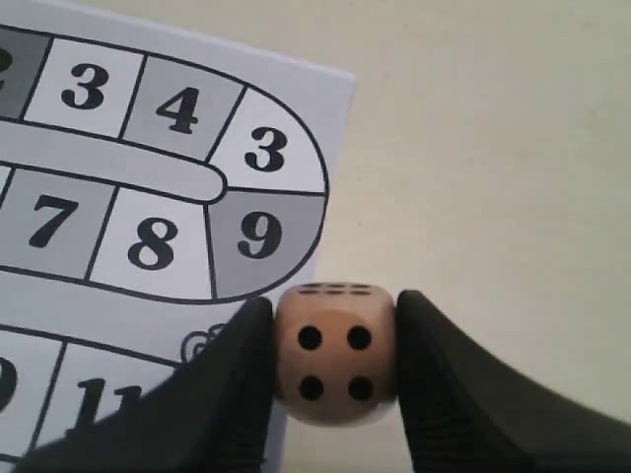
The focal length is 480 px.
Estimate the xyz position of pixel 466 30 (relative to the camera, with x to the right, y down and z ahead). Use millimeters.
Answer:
(82, -101, 264)

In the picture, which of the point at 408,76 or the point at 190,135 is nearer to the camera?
the point at 190,135

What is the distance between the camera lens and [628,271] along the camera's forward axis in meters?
0.231

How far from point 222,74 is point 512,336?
0.184m

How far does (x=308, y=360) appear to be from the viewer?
4.33 inches

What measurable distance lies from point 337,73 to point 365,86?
16 millimetres

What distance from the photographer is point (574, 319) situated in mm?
221

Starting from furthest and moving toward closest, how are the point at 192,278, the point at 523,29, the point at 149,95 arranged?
the point at 523,29
the point at 149,95
the point at 192,278

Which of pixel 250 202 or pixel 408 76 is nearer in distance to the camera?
pixel 250 202

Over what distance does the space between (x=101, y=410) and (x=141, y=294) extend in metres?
0.047

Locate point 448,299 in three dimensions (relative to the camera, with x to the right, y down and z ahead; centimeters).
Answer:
(6.0, 3.7, 22.0)

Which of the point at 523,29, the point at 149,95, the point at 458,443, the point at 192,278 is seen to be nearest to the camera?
the point at 458,443

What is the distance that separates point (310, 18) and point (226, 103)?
6.7 cm

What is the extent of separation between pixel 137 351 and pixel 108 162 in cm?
8.6

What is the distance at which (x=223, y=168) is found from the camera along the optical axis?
0.748 feet

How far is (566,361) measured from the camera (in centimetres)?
21.5

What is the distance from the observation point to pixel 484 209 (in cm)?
23.4

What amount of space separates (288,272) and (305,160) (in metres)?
0.055

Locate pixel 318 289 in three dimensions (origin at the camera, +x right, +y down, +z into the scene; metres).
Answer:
(0.001, 0.018, 0.121)

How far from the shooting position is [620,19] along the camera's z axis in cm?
27.7

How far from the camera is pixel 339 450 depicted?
0.655ft

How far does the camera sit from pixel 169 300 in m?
0.209

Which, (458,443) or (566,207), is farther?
(566,207)
